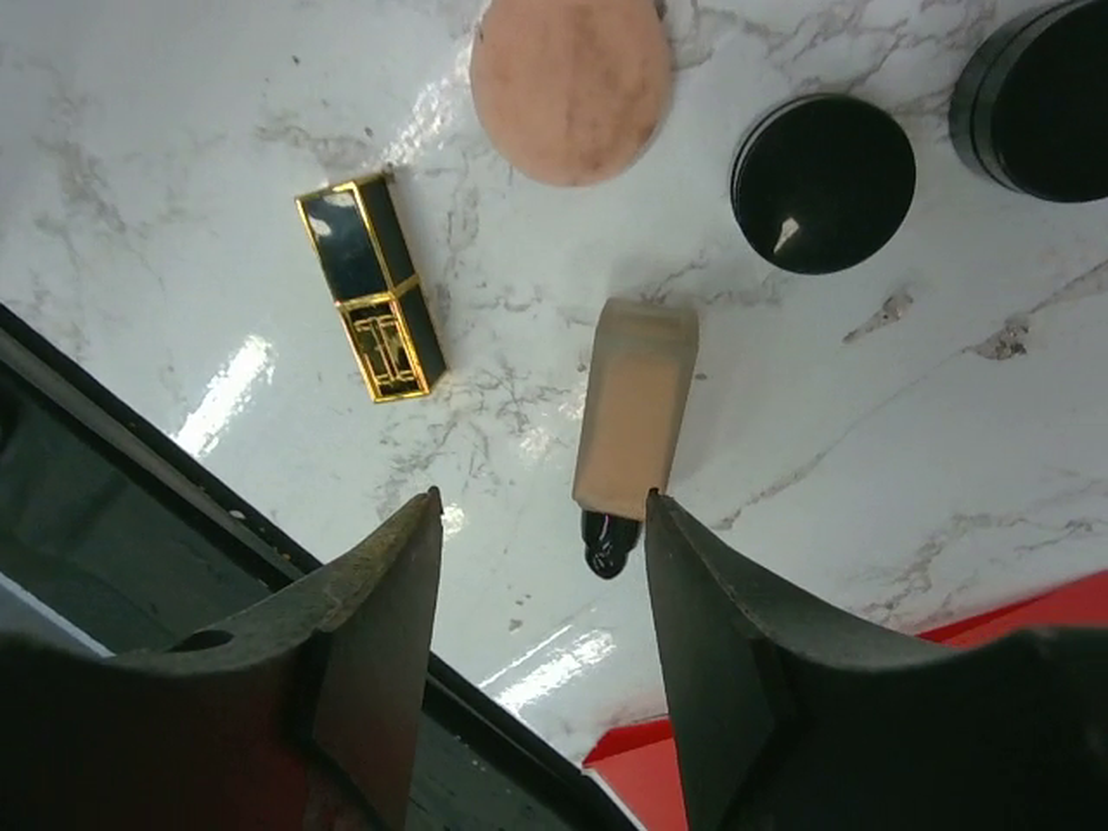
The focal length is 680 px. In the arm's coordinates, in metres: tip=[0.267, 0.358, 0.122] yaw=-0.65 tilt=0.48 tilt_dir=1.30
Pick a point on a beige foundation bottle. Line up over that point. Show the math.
Beige foundation bottle: pixel (644, 347)
Going straight down, the gripper lands at: (587, 389)
Offset right in the picture ≈ 0.017 m
Offset up in the picture ≈ 0.016 m
Picture right, in the arm's axes = (cos(yaw), sin(yaw)) = (cos(-0.65), sin(-0.65)) = (0.796, -0.605)
Picture up, in the arm's axes = (-sin(yaw), cos(yaw)) = (0.605, 0.796)
Move = offset right × picture right + offset up × picture up = 0.017 × (0.796, -0.605) + 0.016 × (0.605, 0.796) = (0.023, 0.002) m
Goal = tip + move = (0.267, 0.358) + (0.023, 0.002) = (0.290, 0.360) m
Distance to move = √(0.023² + 0.002²) = 0.023 m
Lined up to begin with (within 0.02 m)? 0.023 ≥ 0.02, so no
